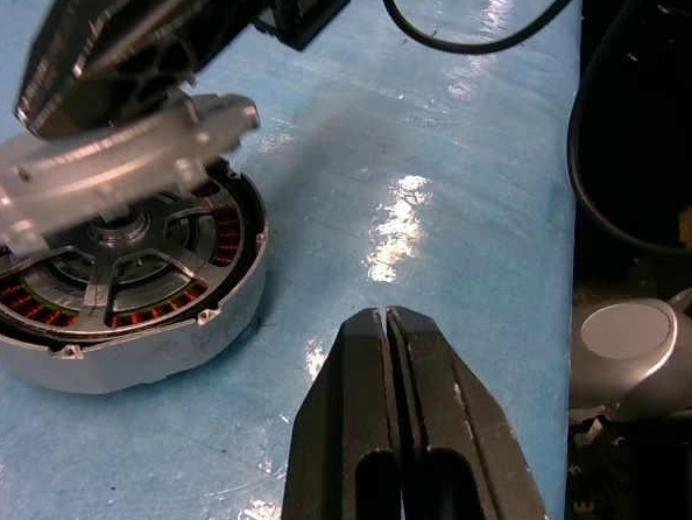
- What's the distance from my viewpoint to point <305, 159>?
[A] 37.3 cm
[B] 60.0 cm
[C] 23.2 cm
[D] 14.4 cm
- C
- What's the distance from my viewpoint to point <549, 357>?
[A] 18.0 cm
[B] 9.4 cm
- A
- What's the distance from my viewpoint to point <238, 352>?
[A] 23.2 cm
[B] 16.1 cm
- B
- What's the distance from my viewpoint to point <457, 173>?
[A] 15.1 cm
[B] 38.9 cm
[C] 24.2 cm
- C
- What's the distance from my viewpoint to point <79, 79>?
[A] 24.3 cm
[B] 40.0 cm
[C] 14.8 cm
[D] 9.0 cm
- D
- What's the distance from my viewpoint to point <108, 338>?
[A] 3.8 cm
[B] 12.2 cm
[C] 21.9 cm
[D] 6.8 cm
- B
